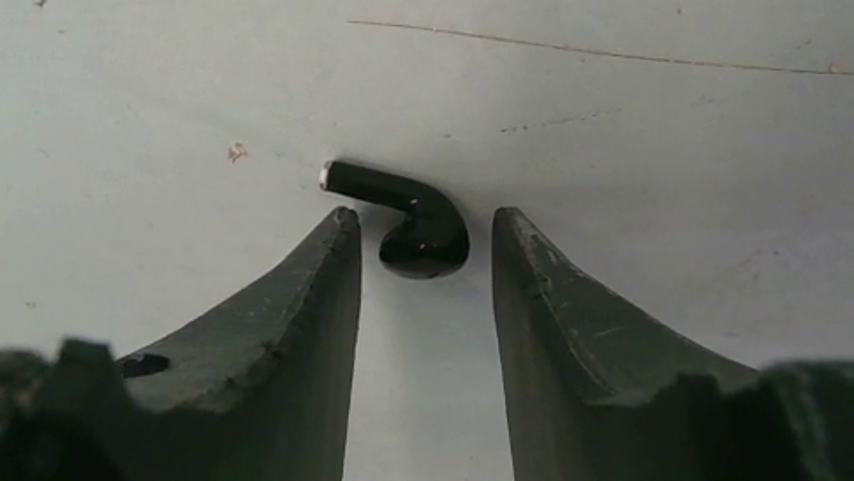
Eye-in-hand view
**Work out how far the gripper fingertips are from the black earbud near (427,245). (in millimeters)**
5 mm

